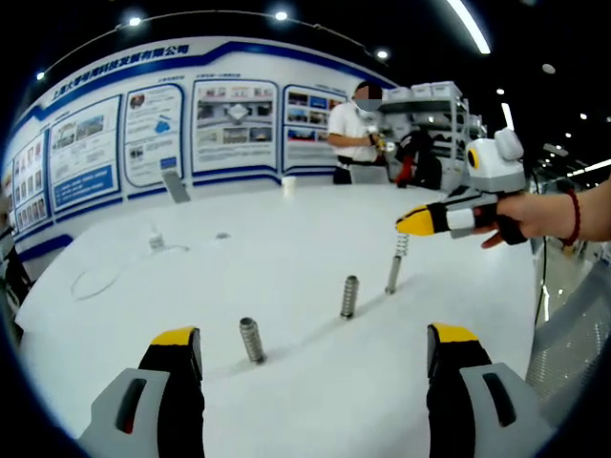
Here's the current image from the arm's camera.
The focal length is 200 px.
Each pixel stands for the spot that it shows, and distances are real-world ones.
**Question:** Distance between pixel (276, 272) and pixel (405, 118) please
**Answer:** 10.7 ft.

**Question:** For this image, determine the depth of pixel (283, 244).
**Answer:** 1.4 ft.

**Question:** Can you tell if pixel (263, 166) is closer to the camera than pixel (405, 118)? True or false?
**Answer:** True.

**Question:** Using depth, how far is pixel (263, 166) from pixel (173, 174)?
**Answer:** 3.8 ft.

